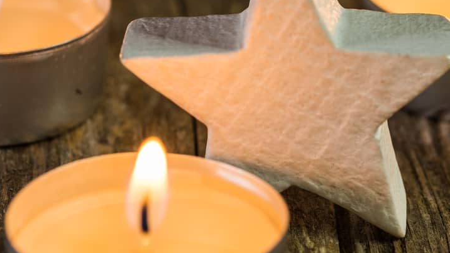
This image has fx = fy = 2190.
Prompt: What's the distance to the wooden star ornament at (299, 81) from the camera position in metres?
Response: 0.310 m

